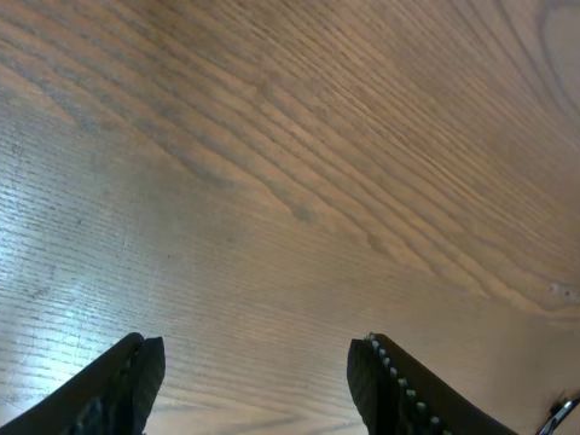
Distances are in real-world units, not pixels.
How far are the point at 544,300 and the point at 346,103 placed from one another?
39.9 centimetres

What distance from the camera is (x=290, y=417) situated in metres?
0.381

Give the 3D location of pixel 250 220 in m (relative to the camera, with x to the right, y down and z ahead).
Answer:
(-0.030, 0.002, 0.290)

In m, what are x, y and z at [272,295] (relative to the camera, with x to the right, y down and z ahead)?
(-0.015, 0.064, 0.322)

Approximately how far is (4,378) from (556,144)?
0.527 metres

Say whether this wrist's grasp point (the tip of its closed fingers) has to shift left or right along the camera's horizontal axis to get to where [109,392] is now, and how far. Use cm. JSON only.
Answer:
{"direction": "left", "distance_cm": 2.5}

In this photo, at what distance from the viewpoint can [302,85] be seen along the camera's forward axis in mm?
274

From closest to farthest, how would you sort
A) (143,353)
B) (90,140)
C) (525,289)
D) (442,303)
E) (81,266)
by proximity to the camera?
(143,353) → (90,140) → (81,266) → (442,303) → (525,289)

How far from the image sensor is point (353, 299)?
36.5cm

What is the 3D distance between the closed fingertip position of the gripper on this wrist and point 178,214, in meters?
0.186

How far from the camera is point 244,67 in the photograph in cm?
25.2

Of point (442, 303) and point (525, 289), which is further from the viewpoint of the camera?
point (525, 289)

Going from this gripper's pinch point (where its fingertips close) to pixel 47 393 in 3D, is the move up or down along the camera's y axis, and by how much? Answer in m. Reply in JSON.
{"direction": "down", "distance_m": 0.091}

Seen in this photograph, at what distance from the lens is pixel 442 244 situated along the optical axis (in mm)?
394

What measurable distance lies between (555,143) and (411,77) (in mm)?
206

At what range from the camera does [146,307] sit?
275 millimetres

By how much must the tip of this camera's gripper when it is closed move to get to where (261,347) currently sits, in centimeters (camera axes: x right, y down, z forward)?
(-1.6, 7.8, 24.1)

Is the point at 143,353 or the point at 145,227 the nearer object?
the point at 143,353

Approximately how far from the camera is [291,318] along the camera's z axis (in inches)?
13.38

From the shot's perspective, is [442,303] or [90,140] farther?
[442,303]

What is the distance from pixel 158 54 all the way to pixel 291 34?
0.290 ft

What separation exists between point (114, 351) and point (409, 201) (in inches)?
12.30

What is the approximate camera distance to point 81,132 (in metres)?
0.221

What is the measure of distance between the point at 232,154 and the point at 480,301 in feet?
1.118

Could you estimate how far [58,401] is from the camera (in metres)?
0.060

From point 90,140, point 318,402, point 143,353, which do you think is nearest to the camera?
point 143,353

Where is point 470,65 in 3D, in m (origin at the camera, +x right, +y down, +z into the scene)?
(0.148, -0.126, 0.336)
